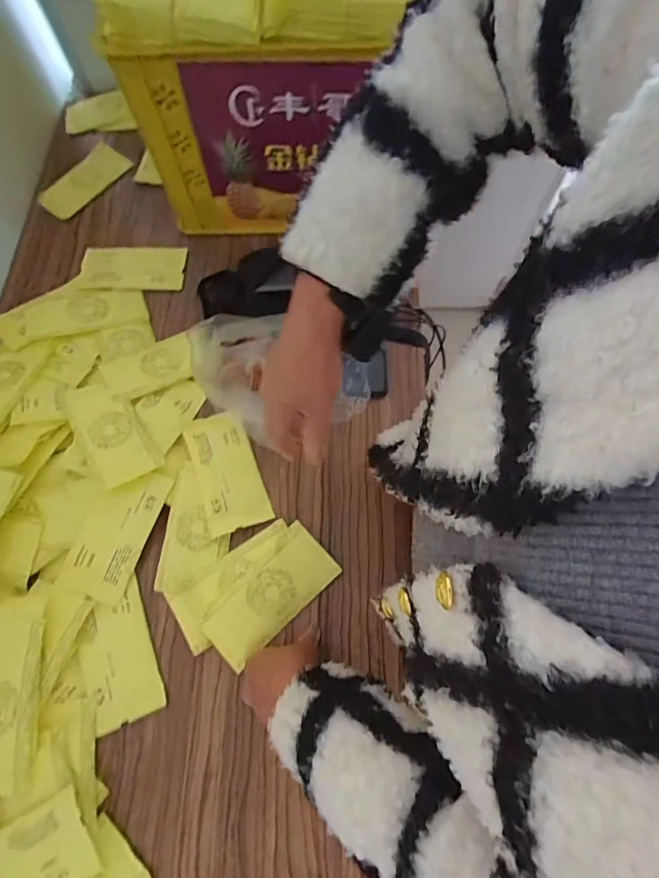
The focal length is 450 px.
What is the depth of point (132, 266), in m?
0.790
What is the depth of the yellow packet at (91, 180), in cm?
85.8
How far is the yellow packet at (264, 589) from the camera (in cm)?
57.5
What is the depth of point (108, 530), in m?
0.597
